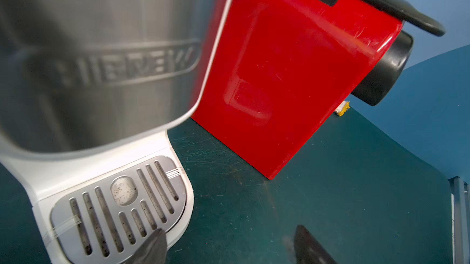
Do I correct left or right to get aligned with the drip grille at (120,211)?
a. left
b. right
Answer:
a
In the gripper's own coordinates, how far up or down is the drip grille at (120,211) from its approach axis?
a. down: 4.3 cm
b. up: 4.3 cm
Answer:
a
